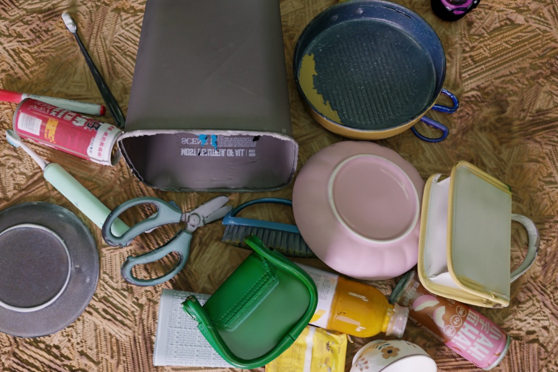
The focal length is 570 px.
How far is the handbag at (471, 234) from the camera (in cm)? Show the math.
Edge pixels: (468, 162), (469, 304)
Actual size parallel to the image plane ≈ 17.9 cm
Size in pixels = √((469 - 468)² + (304 - 162)²) = 142 px
Depth = focal length × actual size / size in pixels = 570 × 17.9 / 142 = 71.9 cm
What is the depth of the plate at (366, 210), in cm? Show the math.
Edge pixels: (359, 141), (359, 279)
Actual size parallel to the image plane ≈ 17.4 cm
Size in pixels = 279 - 141 = 138 px
Depth = focal length × actual size / size in pixels = 570 × 17.4 / 138 = 71.9 cm
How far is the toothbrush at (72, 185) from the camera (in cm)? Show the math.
Edge pixels: (7, 131), (122, 234)
Actual size parallel to the image plane ≈ 20.3 cm
Size in pixels = √((122 - 7)² + (234 - 131)²) = 154 px
Depth = focal length × actual size / size in pixels = 570 × 20.3 / 154 = 75.1 cm
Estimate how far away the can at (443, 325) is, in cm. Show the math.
Edge pixels: (396, 285), (503, 357)
Actual size parallel to the image plane ≈ 16.3 cm
Size in pixels = √((503 - 396)² + (357 - 285)²) = 129 px
Depth = focal length × actual size / size in pixels = 570 × 16.3 / 129 = 72.0 cm
